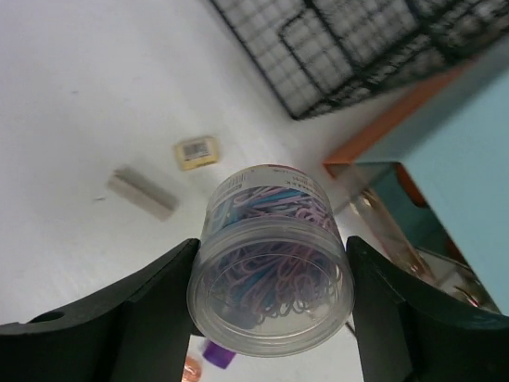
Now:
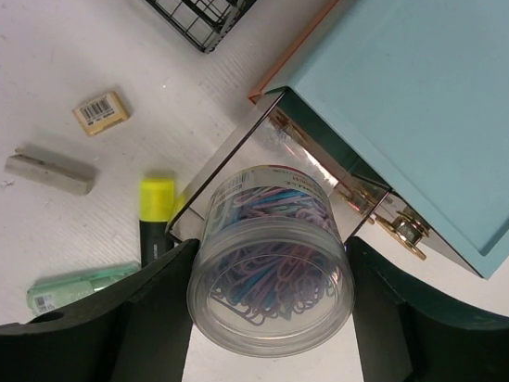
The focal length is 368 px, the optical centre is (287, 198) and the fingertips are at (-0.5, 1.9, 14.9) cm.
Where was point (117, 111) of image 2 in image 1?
[212, 154]
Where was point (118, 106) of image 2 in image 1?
[213, 150]
